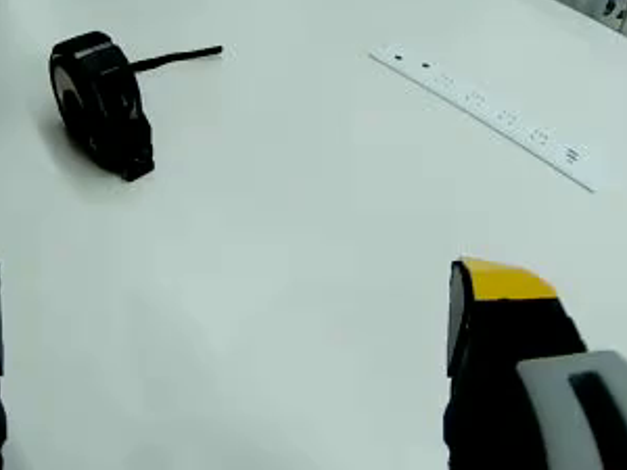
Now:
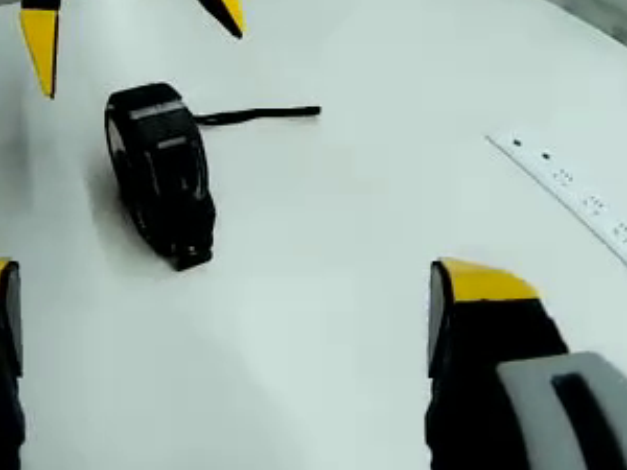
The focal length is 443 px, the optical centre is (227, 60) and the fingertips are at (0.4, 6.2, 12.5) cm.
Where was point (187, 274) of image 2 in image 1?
[135, 184]
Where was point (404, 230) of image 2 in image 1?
[320, 145]
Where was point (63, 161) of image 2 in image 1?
[14, 119]
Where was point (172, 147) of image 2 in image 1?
[112, 73]
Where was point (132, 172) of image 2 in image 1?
[80, 104]
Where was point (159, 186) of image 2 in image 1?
[105, 108]
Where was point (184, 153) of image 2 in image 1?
[122, 77]
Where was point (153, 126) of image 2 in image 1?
[94, 61]
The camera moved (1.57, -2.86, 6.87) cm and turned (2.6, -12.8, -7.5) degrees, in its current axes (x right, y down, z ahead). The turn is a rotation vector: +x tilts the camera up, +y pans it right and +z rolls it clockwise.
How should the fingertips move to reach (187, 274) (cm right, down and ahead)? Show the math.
Match in image 1: (135, 184)
Lens distortion: too large to triangulate
Depth ≈ 24.0 cm
Right of the camera ≈ -2.4 cm
Down from the camera ≈ 12.7 cm
From the fingertips = (right, down, depth) − fingertips = (-2.4, 12.7, 24.0) − (0.4, 6.2, 12.5) = (-2.8, 6.5, 11.5) cm
Between the fingers? no
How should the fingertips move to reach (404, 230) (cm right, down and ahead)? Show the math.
Match in image 1: (320, 145)
Lens distortion: too large to triangulate
Depth ≈ 27.4 cm
Right of the camera ≈ 12.3 cm
Down from the camera ≈ 11.8 cm
From the fingertips = (right, down, depth) − fingertips = (12.3, 11.8, 27.4) − (0.4, 6.2, 12.5) = (11.9, 5.6, 14.9) cm
Between the fingers? no
